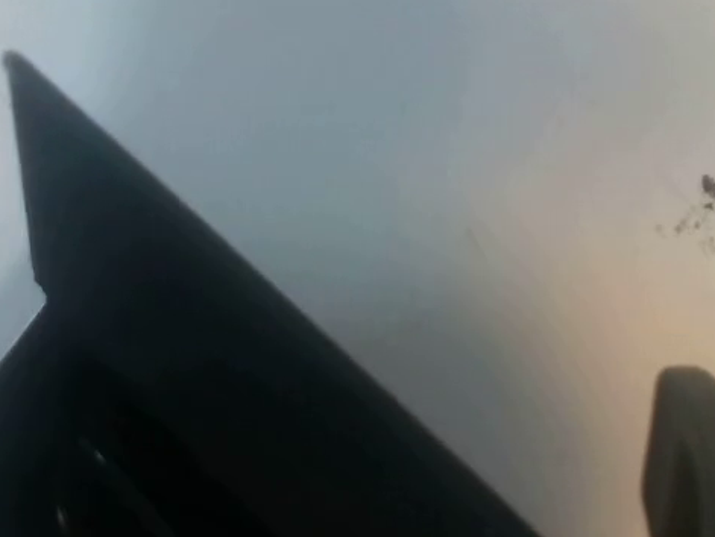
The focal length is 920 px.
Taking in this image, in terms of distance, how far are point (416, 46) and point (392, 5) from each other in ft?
0.03

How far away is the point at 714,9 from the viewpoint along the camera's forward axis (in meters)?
0.18

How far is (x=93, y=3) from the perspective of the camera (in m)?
0.22

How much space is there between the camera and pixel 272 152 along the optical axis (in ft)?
0.68

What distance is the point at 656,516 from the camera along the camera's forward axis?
114 millimetres

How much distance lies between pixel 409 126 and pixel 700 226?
63mm

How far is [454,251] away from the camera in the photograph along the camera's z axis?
198 mm

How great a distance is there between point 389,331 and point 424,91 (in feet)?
0.17

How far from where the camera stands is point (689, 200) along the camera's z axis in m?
0.18

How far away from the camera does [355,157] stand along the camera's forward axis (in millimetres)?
202

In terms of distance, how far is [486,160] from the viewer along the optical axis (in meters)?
0.19

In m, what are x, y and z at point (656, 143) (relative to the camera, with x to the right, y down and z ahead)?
(0.059, -0.025, 0.183)

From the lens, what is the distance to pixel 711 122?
18.0 centimetres

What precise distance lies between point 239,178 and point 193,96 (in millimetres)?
21

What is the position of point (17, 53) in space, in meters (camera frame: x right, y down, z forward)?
(-0.081, -0.051, 0.223)

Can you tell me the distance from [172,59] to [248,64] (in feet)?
0.06

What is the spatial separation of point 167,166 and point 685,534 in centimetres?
14.9

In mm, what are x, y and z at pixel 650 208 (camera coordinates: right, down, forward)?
(59, -12, 185)
